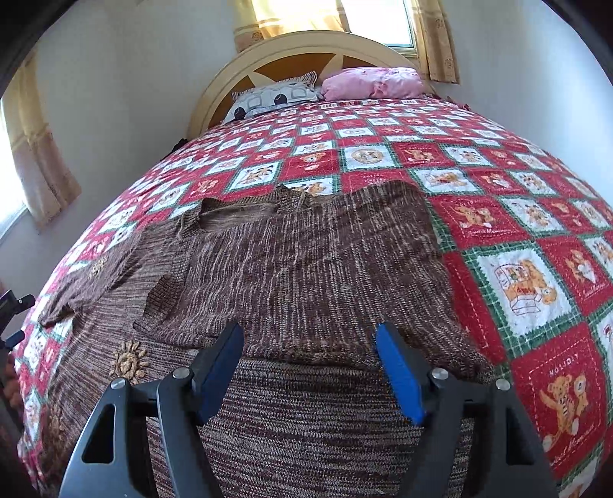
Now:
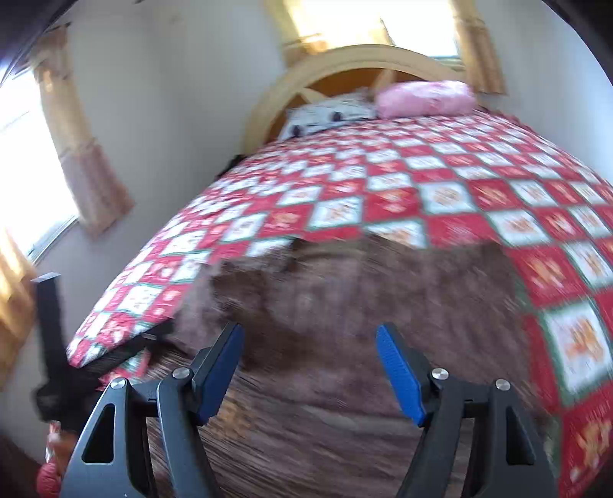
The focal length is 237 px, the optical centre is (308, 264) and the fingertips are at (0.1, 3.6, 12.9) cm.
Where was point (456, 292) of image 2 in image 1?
[361, 229]
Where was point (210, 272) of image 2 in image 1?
[132, 237]
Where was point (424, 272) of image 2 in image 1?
[324, 213]
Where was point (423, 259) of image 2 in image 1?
[325, 202]
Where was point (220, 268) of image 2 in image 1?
[141, 234]
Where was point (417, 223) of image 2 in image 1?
[331, 178]
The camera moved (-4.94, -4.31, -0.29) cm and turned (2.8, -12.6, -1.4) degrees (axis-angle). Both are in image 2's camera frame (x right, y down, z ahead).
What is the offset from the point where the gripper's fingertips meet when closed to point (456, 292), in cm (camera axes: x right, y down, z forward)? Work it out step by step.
Same point in image 1: (361, 229)
Lens distortion: too large to triangulate
Depth ≈ 17.4 cm
Right of the camera ≈ 12.8 cm
Down from the camera ≈ 2.4 cm
Offset = (right, down, depth) - fingertips = (12.8, 2.4, 17.4) - (0.1, 3.6, 12.9) = (12.7, -1.2, 4.5) cm
Between the fingers? no
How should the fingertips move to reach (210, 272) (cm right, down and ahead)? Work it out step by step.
Same point in image 1: (132, 237)
Lens distortion: too large to triangulate
Depth ≈ 33.6 cm
Right of the camera ≈ -14.8 cm
Down from the camera ≈ 1.3 cm
Offset = (right, down, depth) - fingertips = (-14.8, 1.3, 33.6) - (0.1, 3.6, 12.9) = (-14.9, -2.3, 20.7) cm
Between the fingers? no
